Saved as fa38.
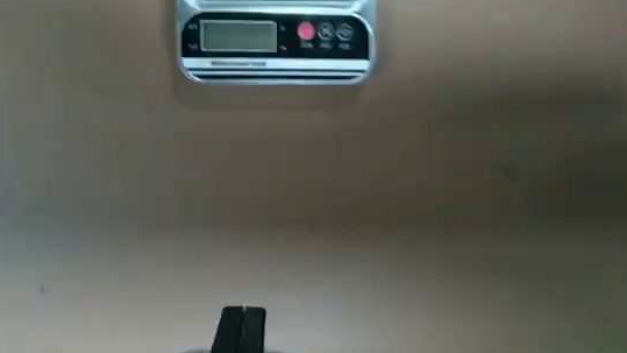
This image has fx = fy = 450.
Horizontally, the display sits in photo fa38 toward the left.
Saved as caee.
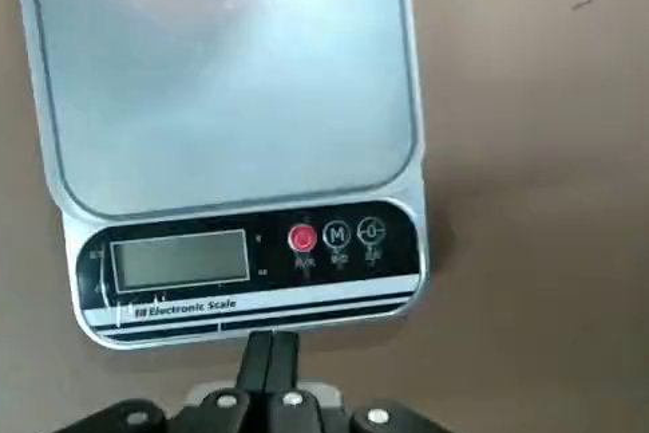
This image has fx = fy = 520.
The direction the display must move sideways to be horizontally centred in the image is right.
